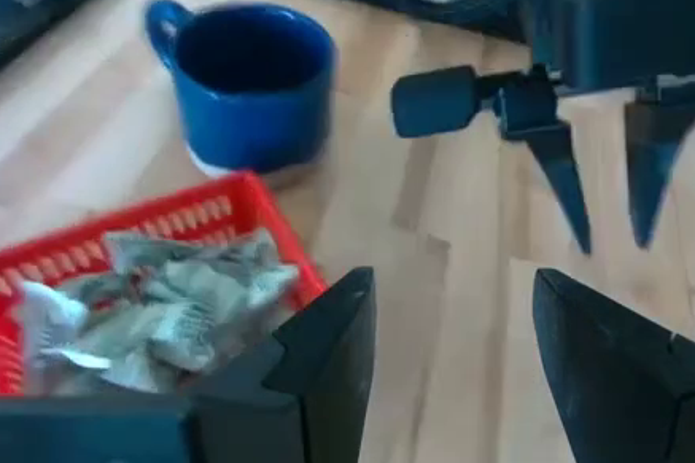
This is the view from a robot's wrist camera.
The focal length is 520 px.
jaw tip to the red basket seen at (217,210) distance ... 22.7 centimeters
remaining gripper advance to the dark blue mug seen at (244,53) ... 29.0 centimeters
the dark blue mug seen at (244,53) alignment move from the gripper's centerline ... left by 13.2 centimeters / up by 2.9 centimeters
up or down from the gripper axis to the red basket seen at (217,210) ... down
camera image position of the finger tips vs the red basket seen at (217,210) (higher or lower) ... lower
